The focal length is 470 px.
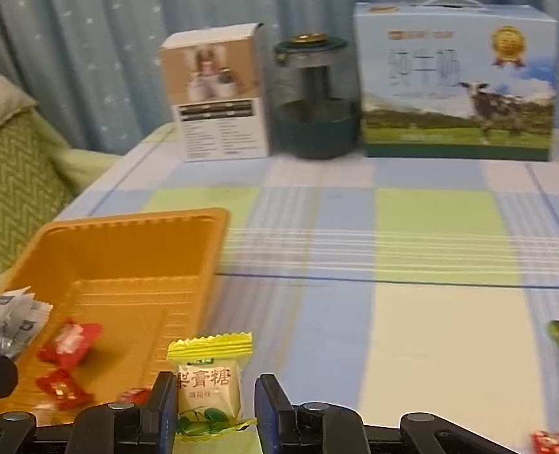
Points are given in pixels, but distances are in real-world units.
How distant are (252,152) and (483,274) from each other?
1.264ft

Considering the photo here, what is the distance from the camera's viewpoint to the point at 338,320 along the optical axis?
0.42 m

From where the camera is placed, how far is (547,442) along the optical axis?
0.27 m

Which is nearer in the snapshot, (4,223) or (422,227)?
(422,227)

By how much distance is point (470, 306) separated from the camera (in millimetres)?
408

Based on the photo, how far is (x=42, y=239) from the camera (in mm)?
470

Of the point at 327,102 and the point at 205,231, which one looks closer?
the point at 205,231

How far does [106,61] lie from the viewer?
1243 mm

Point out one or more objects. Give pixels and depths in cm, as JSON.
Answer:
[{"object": "white box", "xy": [218, 93], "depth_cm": 66.2}, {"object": "milk carton box", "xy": [458, 84], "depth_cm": 58.9}, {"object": "dark jar", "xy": [314, 97], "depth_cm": 63.5}, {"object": "tray", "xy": [154, 238], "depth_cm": 47.7}, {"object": "yellow candy", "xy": [209, 382], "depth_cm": 13.9}]

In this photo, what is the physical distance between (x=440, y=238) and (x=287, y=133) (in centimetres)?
28.0

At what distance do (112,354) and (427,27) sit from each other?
52.8 centimetres

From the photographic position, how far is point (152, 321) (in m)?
0.44

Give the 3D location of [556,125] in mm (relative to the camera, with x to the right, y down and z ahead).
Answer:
(493, -187, 737)

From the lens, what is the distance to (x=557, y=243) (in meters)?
0.46

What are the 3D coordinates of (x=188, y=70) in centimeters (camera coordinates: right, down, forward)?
(-12.3, -22.3, 64.9)

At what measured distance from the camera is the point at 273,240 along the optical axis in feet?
1.73

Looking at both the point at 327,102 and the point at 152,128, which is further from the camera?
the point at 152,128

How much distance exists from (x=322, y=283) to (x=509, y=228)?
227 millimetres
